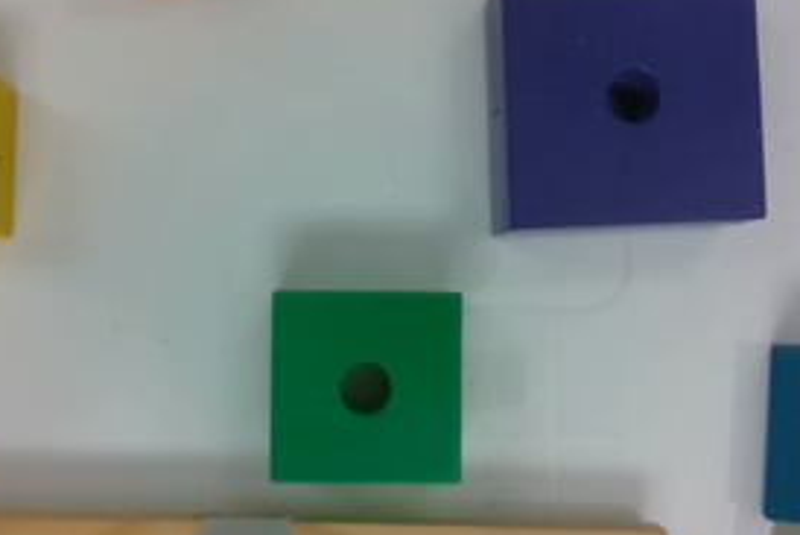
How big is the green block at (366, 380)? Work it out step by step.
Actual span ≈ 5.6 cm
Edge pixels: (366, 293), (366, 480)
Span in pixels = 480 − 293 = 187 px
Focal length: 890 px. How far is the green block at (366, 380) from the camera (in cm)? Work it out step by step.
Distance = focal length × actual span ÷ span in pixels = 890 × 5.6 ÷ 187 = 26.7 cm
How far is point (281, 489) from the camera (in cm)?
29.7
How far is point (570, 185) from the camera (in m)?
0.27
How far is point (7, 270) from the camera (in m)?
0.30
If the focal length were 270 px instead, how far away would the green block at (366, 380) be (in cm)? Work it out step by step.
Distance = focal length × actual span ÷ span in pixels = 270 × 5.6 ÷ 187 = 8.1 cm
